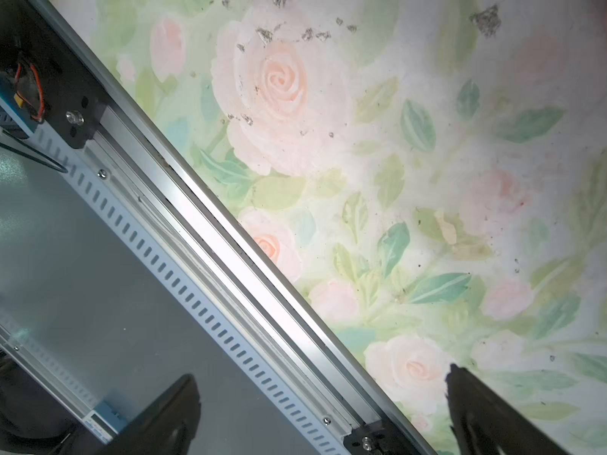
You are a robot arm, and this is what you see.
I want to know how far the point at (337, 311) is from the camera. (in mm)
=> About 251 mm.
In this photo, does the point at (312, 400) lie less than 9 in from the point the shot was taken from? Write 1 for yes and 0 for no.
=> 0
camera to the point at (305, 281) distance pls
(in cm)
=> The camera is 25.3 cm from the point at (305, 281).
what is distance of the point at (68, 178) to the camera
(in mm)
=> 289 mm or so.
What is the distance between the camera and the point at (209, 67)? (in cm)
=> The camera is 21.2 cm from the point at (209, 67).
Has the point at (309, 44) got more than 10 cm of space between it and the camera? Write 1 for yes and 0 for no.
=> 1
